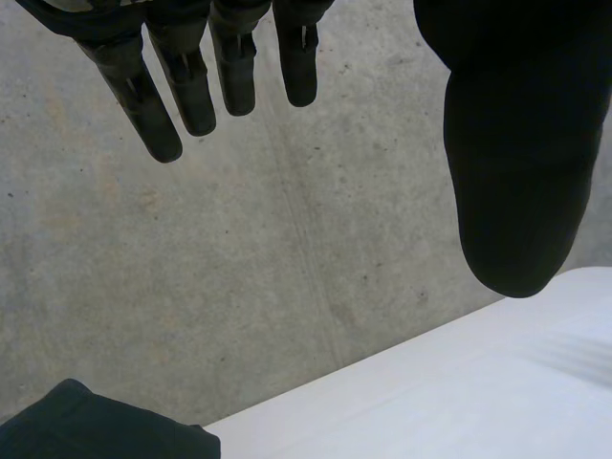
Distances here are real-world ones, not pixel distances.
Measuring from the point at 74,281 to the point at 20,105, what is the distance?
0.295m

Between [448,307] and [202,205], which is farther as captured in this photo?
[448,307]

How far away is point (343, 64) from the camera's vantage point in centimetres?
75.8

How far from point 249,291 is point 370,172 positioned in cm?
33.8

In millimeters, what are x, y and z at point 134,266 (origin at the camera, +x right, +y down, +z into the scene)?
(-294, 57, 636)

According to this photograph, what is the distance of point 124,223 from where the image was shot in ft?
2.080

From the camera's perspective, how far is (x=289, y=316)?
0.708 m

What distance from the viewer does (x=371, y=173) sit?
76.6cm

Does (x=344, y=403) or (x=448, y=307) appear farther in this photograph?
(x=448, y=307)

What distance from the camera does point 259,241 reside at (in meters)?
0.697

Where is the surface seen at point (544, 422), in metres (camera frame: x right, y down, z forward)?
(0.265, 0.211, 0.415)

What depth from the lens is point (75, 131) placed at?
61.8 centimetres

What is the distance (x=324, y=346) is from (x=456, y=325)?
280 millimetres

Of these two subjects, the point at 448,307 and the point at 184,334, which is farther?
the point at 448,307

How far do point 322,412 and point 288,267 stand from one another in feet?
0.846

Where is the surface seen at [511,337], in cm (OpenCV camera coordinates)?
(35.1, 18.0, 64.1)

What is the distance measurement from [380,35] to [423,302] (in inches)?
22.38

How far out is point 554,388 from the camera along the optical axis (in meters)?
0.468

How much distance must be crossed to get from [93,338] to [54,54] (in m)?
0.474

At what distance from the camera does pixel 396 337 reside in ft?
2.521

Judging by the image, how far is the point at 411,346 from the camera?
73.2 centimetres
